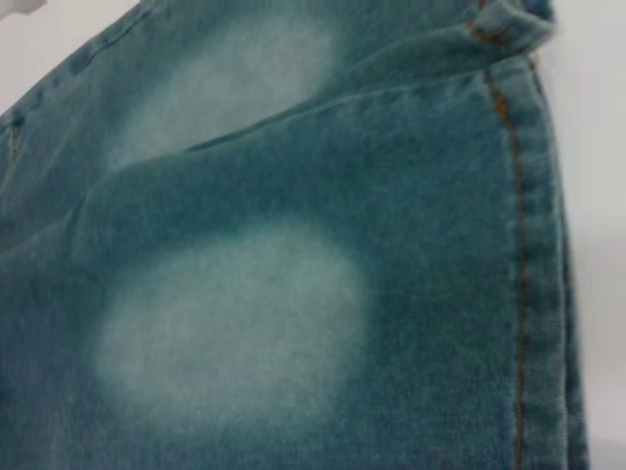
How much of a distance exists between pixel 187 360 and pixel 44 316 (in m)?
0.126

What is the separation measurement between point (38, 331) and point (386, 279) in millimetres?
243

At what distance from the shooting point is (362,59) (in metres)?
0.278

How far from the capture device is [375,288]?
244 mm

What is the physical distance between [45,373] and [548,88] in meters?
0.318

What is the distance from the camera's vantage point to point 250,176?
283 mm

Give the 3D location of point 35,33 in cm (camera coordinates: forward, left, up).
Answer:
(50.4, 24.0, 17.2)

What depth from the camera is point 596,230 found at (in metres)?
0.202

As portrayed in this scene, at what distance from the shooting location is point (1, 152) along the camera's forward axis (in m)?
0.466

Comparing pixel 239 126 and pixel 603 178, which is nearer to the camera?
pixel 603 178

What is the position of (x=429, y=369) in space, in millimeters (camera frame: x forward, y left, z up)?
(222, -41, -49)

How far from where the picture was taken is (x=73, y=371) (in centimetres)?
34.7

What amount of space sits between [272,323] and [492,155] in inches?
4.80

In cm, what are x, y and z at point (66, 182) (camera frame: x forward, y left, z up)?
(40.2, 17.1, 3.7)

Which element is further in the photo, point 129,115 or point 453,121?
point 129,115

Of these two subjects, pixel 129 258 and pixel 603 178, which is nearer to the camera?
pixel 603 178

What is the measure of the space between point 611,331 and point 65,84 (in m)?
0.396

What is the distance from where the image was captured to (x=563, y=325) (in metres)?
0.199

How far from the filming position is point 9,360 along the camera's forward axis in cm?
38.5

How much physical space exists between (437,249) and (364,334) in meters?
0.046

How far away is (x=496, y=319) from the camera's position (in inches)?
8.33
